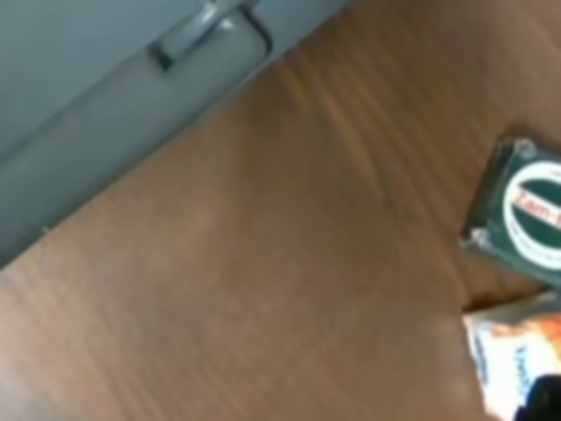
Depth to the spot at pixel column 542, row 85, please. 19.0 inches
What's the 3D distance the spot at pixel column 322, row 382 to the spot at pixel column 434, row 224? 4.1 inches
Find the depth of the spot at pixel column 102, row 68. 16.2 inches
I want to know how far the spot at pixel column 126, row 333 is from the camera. 16.1 inches
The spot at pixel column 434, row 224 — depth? 18.0 inches
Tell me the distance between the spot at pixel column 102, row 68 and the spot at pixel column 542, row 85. 9.8 inches
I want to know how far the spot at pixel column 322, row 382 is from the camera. 17.1 inches
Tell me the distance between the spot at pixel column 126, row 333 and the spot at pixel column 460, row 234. 7.3 inches
